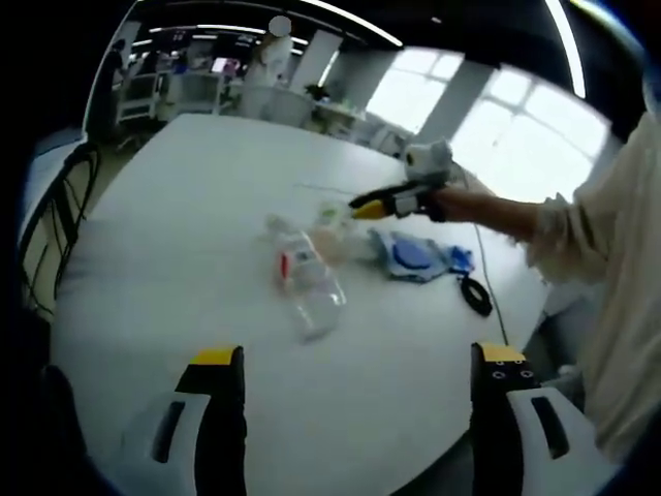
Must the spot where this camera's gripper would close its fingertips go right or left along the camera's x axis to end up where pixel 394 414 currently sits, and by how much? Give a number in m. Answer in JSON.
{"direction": "right", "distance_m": 0.051}

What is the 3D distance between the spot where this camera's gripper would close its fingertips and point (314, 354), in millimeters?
122

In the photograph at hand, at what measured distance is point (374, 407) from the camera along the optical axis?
20.1cm

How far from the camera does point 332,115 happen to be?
3127mm

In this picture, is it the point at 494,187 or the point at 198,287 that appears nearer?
the point at 198,287

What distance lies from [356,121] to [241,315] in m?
3.238

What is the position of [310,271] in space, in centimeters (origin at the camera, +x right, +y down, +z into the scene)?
(-4.7, 1.8, 24.4)

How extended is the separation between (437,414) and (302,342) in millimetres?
202

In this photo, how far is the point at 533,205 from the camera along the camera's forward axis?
271 mm

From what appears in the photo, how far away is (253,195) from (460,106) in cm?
316.6

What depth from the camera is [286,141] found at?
0.697 metres

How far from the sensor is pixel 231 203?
0.340 m

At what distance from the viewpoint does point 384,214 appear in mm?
337

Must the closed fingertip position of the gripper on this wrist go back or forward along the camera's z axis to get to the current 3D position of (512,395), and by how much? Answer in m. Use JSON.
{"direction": "back", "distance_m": 0.071}

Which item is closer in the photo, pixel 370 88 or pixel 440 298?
pixel 440 298

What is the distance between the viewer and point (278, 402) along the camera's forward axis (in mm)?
168

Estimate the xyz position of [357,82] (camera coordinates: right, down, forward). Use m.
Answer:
(0.137, -3.915, 3.852)

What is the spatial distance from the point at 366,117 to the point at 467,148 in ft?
5.181

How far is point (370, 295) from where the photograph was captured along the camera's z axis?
0.331 meters

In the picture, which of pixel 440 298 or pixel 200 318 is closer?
pixel 200 318

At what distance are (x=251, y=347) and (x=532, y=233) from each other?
432mm

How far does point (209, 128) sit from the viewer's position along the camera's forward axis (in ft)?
1.771

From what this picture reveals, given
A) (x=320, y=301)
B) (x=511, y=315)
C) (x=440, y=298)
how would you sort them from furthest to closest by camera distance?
(x=511, y=315) > (x=440, y=298) > (x=320, y=301)

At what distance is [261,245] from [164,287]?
0.156 meters

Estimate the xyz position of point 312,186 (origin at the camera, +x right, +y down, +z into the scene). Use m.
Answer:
(-0.095, -0.165, 0.508)

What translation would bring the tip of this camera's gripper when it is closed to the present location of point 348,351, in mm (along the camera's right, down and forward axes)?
(-1, 65, 121)

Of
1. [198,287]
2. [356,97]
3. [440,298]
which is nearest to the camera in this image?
[198,287]
